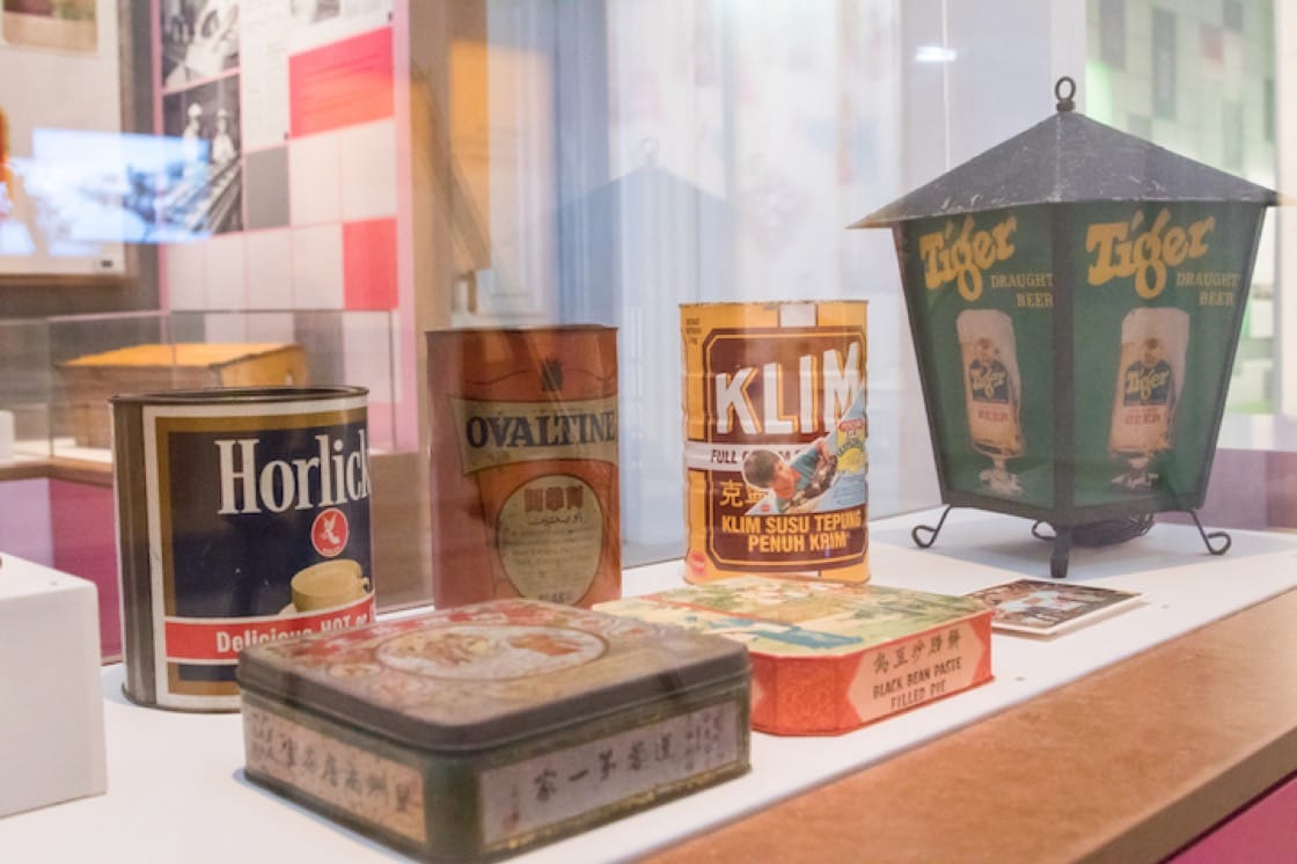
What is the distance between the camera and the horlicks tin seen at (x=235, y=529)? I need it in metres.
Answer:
I'd estimate 1.027 metres.
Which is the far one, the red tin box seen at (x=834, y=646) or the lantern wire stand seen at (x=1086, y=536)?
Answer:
The lantern wire stand sits farther back.
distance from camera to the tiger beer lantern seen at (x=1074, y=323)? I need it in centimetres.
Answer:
I'd say 139.4 centimetres.
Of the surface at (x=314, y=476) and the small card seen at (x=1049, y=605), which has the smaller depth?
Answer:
The surface at (x=314, y=476), by the look of it.
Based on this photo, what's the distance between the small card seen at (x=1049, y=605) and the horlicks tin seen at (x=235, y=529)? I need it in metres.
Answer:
Around 0.536 metres.
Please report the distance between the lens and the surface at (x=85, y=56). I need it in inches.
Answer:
Depth: 55.7 inches.
